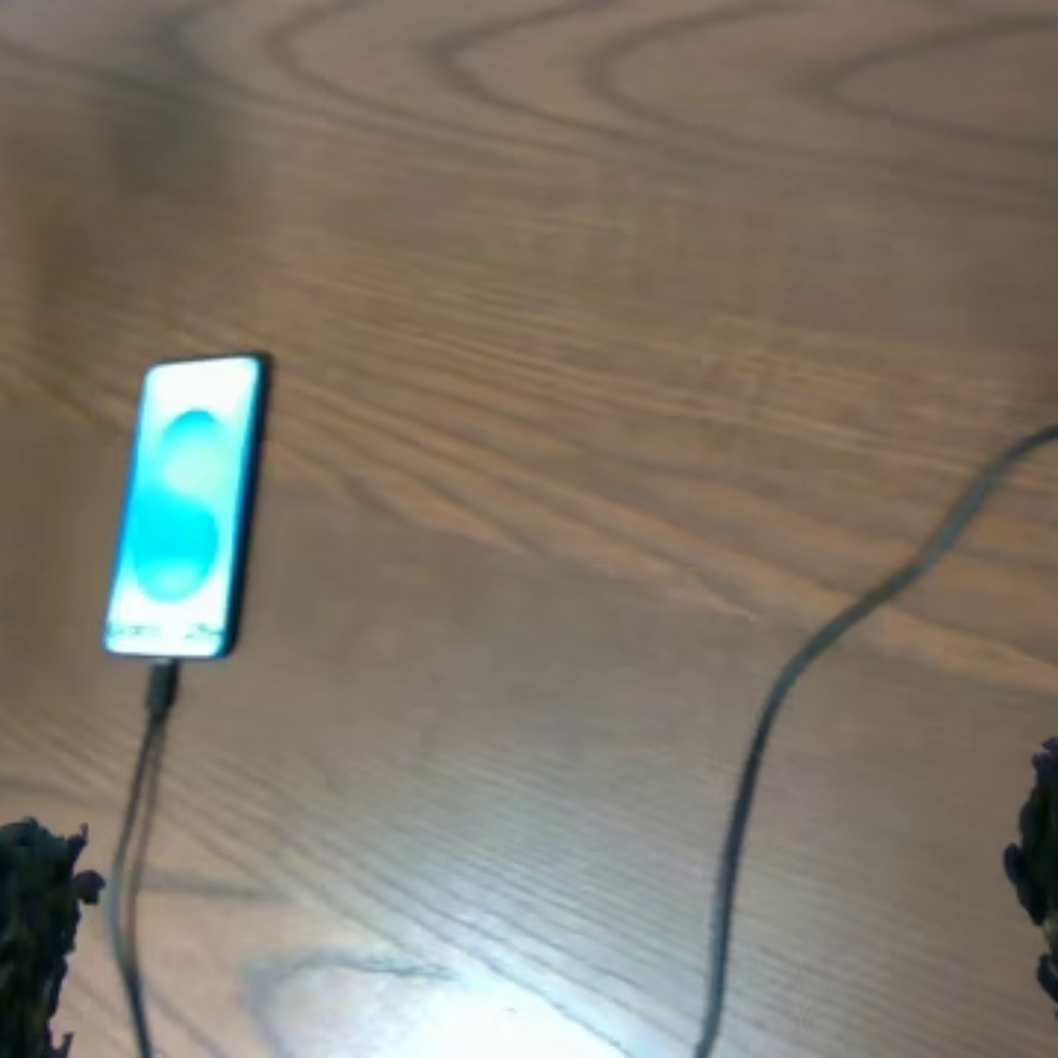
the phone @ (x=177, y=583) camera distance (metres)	0.476
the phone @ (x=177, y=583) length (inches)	6.1
